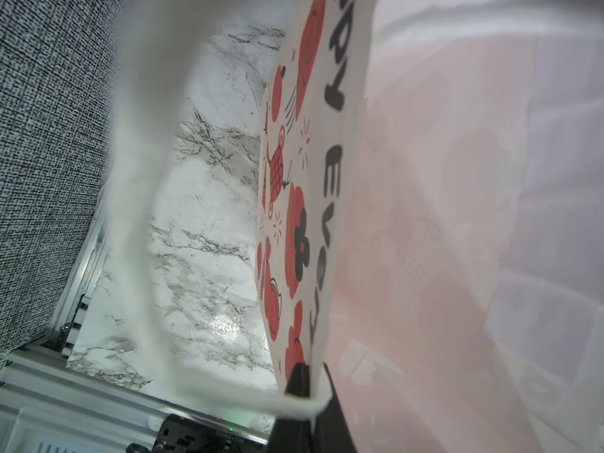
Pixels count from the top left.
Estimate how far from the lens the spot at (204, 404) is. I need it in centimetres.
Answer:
36.9
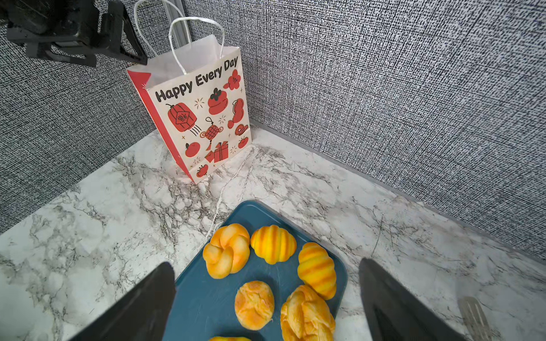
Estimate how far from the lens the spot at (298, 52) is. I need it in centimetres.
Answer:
47.1
